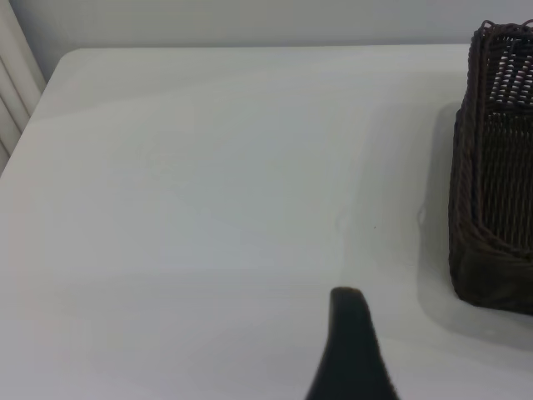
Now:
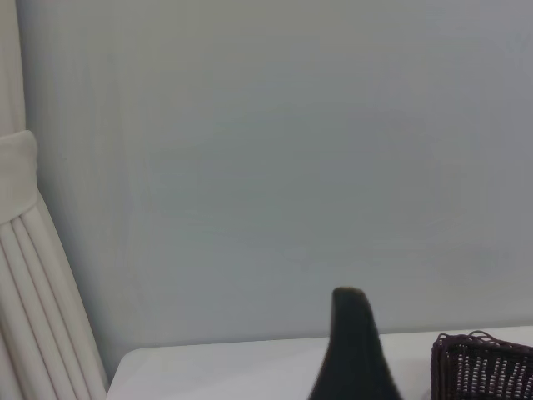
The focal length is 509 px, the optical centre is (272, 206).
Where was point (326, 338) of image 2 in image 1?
[323, 46]
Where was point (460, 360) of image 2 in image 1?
[503, 59]
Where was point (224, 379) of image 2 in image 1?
[192, 85]
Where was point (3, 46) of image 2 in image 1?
out of view
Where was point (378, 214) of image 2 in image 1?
out of view
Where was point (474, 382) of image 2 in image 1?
[513, 91]
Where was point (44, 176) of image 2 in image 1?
out of view
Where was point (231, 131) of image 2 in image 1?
out of view
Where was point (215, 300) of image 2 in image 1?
out of view
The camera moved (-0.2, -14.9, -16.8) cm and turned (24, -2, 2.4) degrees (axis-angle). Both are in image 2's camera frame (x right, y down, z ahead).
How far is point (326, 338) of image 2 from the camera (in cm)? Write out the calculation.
Match in image 1: (323, 46)
Lens distortion: small
With the camera's turn undone = (323, 46) rotated by (-24, 2, -2.4) degrees = (337, 262)
Shift in y = 262 - 338 = -76 px
Pixels from centre = 262 - 206 = 56 px
Depth = (focal length * move down - pixels from centre * move ahead) / shift = (509 * (-14.9) - 56 * (-16.8)) / (-76) = (-7584.1 - (-940.8)) / (-76) = -6643.3 / (-76) = 87.4 cm
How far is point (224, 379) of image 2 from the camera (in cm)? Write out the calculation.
Match in image 1: (192, 85)
Lens distortion: small
With the camera's turn undone = (192, 85) rotated by (-24, 2, -2.4) degrees = (211, 305)
Shift in y = 305 - 379 = -74 px
Pixels from centre = 305 - 206 = 99 px
Depth = (focal length * move down - pixels from centre * move ahead) / shift = (509 * (-14.9) - 99 * (-16.8)) / (-74) = (-7584.1 - (-1663.2)) / (-74) = -5920.9 / (-74) = 80.0 cm
